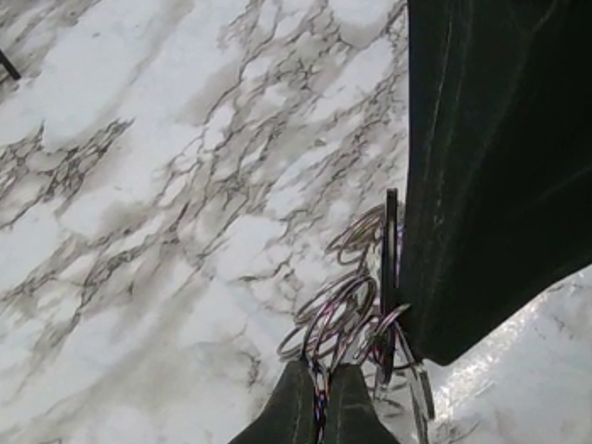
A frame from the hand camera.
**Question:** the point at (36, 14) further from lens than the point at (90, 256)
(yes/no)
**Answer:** yes

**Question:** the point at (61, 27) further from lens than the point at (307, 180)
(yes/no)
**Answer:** yes

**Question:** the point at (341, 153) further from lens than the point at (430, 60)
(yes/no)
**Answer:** yes

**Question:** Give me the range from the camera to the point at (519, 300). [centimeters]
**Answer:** 13.0 centimetres

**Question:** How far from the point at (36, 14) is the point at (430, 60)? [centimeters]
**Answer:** 43.6 centimetres

